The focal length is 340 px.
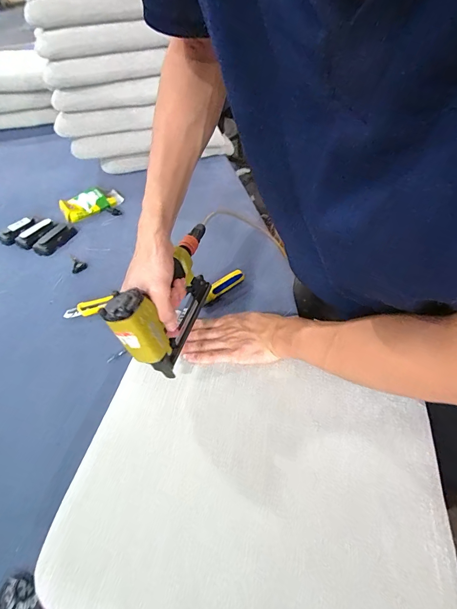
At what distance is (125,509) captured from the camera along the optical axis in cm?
39.0

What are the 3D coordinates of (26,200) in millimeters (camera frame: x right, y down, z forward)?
(-631, -324, 1026)

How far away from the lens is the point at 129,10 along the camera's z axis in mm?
776

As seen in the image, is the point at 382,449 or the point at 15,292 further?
the point at 15,292

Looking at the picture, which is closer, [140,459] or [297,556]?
[297,556]

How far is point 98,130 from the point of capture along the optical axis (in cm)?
94.2

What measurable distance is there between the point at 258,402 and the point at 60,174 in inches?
41.09

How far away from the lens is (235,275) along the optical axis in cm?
69.2

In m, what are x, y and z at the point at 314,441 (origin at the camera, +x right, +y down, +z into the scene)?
(0.107, 0.172, 0.426)

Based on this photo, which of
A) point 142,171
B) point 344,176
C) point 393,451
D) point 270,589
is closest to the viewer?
point 344,176

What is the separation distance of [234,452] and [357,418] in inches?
6.53

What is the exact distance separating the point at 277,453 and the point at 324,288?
0.211m

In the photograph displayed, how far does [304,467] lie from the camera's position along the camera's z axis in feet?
1.338

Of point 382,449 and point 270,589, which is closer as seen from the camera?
point 270,589

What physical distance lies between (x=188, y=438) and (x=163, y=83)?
44.7 cm

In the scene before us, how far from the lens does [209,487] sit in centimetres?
39.7

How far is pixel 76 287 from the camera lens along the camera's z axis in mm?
726

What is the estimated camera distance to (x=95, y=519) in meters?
0.383

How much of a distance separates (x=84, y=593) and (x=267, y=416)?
0.874 ft

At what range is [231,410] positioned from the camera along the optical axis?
456 mm

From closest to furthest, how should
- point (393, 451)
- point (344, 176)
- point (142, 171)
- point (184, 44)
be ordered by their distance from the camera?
point (344, 176) → point (184, 44) → point (393, 451) → point (142, 171)

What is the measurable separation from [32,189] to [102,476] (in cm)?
100.0

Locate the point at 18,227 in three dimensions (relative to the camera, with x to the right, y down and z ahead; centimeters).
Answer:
(-53.9, -19.8, 84.6)
